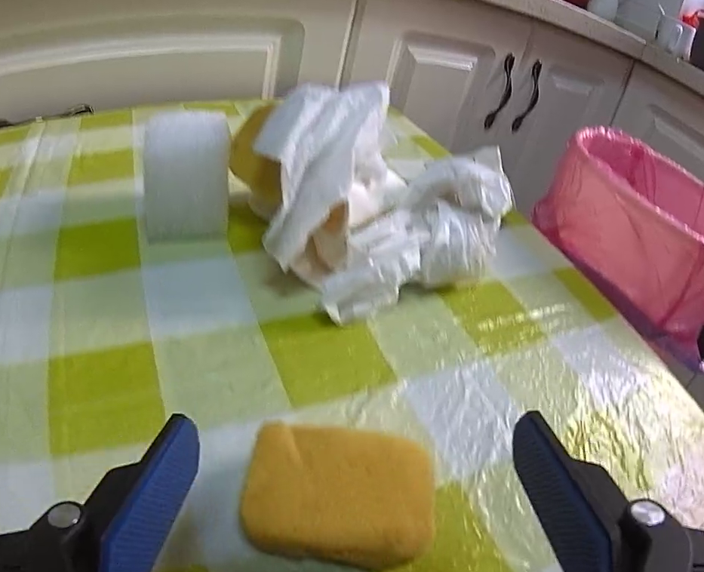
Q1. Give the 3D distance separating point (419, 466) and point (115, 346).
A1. 15.5 centimetres

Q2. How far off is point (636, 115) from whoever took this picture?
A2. 74.3 centimetres

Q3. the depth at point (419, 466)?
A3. 16.1 centimetres

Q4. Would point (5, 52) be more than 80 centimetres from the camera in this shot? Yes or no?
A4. No

